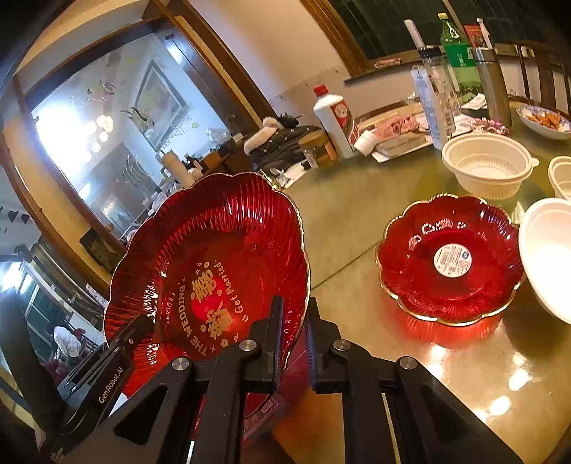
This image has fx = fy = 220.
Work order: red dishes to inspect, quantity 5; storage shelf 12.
<question>How far does the white bottle at pixel (x=335, y=118) lie from the point of view of this shot? Use a full sentence.</question>
<answer>From the viewpoint of this photo, the white bottle at pixel (x=335, y=118) is 0.413m away.</answer>
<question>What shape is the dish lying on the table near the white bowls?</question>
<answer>It is round.</answer>
<question>How far back from the lens is the spot at (x=112, y=312)? Use a full sentence.</question>
<answer>Relative to the camera, the spot at (x=112, y=312) sits at a depth of 0.154m.</answer>
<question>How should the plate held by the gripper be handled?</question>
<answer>Grip it gently by the rim and avoid knocking it, since it could chip or break.</answer>
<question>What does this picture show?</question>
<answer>A black gripper holds a red, gold-rimmed plate above a shiny table with a similar red dish, white bowls, bottles and other clutter on it.</answer>
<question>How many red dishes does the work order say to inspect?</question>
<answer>The work order says to inspect 5 red dishes.</answer>
<question>How far away from the viewer does the worktop at pixel (x=357, y=221) sit? Use a full sentence.</question>
<answer>Judging by eye, the worktop at pixel (x=357, y=221) is 0.352m from the camera.</answer>
<question>Give the depth of the spot at (x=320, y=112) relative to the camera. Use a full sentence.</question>
<answer>From the lens, the spot at (x=320, y=112) is about 0.419m away.</answer>
